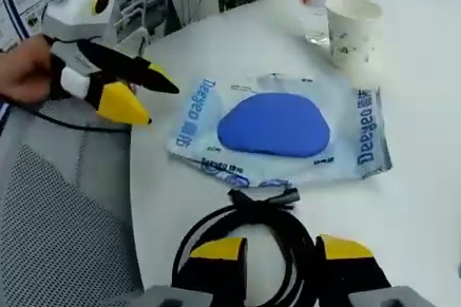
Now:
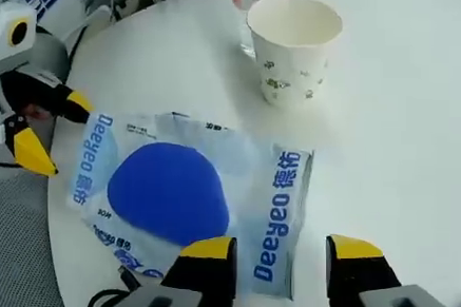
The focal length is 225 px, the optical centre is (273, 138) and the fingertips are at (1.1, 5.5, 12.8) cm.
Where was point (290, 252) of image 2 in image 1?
[381, 137]
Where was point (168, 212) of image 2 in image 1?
[281, 135]
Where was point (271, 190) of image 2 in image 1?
[357, 110]
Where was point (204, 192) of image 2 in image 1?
[308, 119]
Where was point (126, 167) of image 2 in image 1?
[235, 112]
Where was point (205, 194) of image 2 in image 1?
[309, 120]
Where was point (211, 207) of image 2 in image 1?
[315, 127]
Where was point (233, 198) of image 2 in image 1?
[331, 120]
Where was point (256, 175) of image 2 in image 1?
[344, 105]
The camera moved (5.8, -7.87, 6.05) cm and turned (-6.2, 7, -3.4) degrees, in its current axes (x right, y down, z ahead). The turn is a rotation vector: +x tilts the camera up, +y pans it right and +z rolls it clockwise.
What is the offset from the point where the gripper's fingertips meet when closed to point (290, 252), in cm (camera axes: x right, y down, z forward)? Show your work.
Match in image 1: (381, 137)
Lens distortion: noticeable, but triangulation still works here
Corrected for the turn = (381, 137) rotated by (6.2, -7, 3.4) degrees = (350, 119)
Disparity in y = 119 − 252 = -133 px
Pixels from centre = 119 − 138 = -19 px
Depth = (focal length × move down − pixels from centre × move ahead) / disparity = (225 × (-7.87) − (-19) × 6.05) / (-133) = (-1770.75 − (-114.95)) / (-133) = -1655.8 / (-133) = 12.4 cm
Right of the camera ≈ 1.0 cm
Down from the camera ≈ 6.9 cm
From the fingertips = (right, down, depth) − fingertips = (1.0, 6.9, 12.4) − (1.1, 5.5, 12.8) = (-0.1, 1.4, -0.4) cm
Is that point where the fingertips would close? maybe
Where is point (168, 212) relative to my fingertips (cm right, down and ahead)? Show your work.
Match in image 1: (281, 135)
Lens distortion: too large to triangulate
Depth ≈ 14.0 cm
Right of the camera ≈ -7.5 cm
Down from the camera ≈ 5.3 cm
From the fingertips = (right, down, depth) − fingertips = (-7.5, 5.3, 14.0) − (1.1, 5.5, 12.8) = (-8.6, -0.2, 1.2) cm
Is that point where the fingertips would close? no
